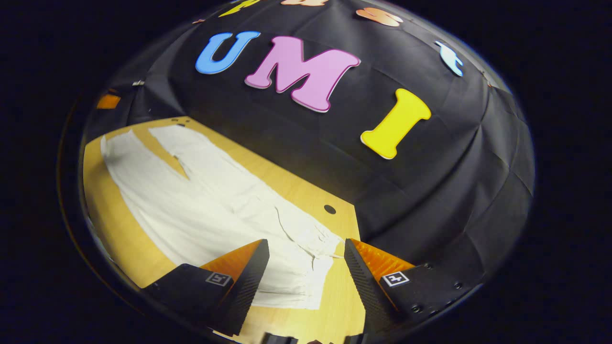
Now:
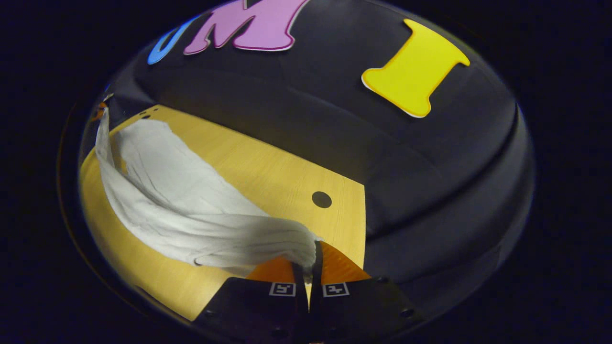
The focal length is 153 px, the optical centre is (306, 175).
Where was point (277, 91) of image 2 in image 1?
[310, 138]
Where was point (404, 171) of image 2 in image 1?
[381, 193]
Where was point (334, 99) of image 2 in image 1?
[343, 148]
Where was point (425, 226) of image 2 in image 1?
[400, 231]
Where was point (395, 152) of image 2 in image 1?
[375, 181]
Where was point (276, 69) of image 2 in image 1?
[314, 125]
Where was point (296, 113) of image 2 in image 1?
[319, 154]
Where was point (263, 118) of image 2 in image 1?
[295, 154]
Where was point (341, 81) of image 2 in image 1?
[348, 138]
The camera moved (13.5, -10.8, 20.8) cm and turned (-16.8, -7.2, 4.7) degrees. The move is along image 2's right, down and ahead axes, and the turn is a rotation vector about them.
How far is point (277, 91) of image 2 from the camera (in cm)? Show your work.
Same point in image 1: (310, 138)
Lens distortion: too large to triangulate
Estimated depth: about 30.6 cm
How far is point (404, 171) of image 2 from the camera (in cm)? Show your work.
Same point in image 1: (381, 193)
Lens distortion: too large to triangulate
Estimated depth: about 38.4 cm
